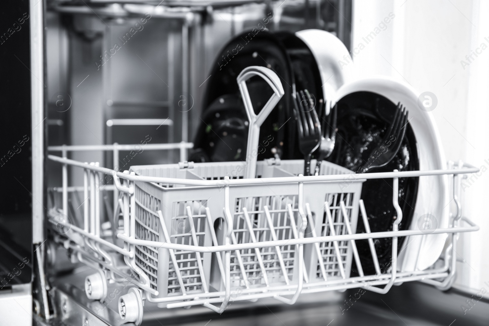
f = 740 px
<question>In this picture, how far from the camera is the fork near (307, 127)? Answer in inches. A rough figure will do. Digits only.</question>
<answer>35</answer>
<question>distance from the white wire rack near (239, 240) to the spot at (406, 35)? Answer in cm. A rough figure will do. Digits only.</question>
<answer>38</answer>
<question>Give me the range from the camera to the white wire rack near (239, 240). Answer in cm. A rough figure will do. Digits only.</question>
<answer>84</answer>
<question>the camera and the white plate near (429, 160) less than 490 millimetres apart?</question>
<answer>nope</answer>
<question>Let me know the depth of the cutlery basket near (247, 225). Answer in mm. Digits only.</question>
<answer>785</answer>
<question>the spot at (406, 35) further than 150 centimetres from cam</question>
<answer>nope</answer>
